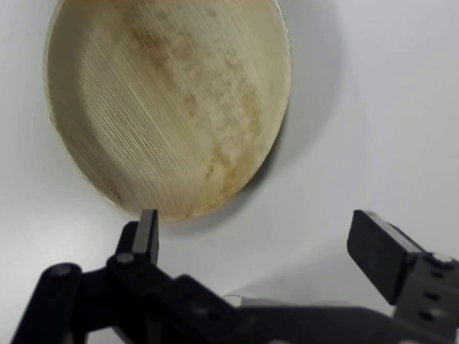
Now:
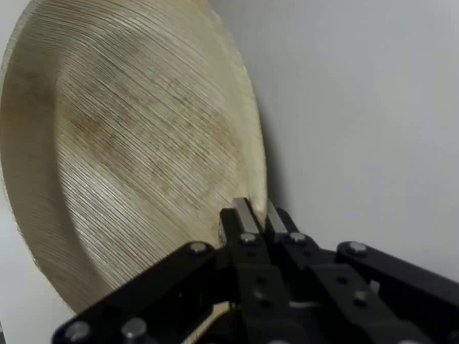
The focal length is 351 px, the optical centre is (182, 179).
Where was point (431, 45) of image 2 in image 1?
out of view
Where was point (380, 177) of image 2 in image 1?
[402, 66]
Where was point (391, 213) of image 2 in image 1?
[413, 86]
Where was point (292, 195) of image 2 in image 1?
[343, 99]
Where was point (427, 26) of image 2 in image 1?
out of view
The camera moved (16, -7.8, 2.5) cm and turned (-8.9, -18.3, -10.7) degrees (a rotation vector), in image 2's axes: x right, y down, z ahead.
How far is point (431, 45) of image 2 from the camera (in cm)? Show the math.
Same point in image 1: out of view, so can't triangulate
Depth by eye ≈ 13.3 cm
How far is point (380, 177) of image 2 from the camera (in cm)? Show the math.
Same point in image 1: (402, 66)
Lens distortion: small
Corrected for the turn = (402, 66) rotated by (8.9, 18.3, 10.7) degrees = (668, 25)
Disparity in x = 668 - 380 = 288 px
Pixels from centre = 668 - 182 = 486 px
Depth = (focal length * move right - pixels from centre * move ahead) / disparity = (351 * 16 - 486 * 2.5) / 288 = (5616 - 1215) / 288 = 4401 / 288 = 15.3 cm
